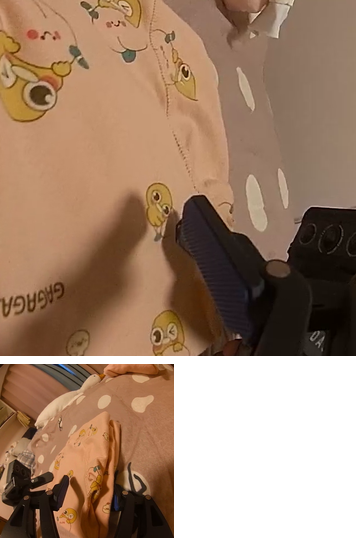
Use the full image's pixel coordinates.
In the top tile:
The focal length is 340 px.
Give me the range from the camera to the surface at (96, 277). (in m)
0.119m
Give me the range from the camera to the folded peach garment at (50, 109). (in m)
0.105m
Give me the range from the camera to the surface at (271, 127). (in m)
0.617m
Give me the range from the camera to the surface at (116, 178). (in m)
0.132m
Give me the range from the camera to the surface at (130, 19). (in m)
0.166m
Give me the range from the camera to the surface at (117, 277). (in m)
0.130m
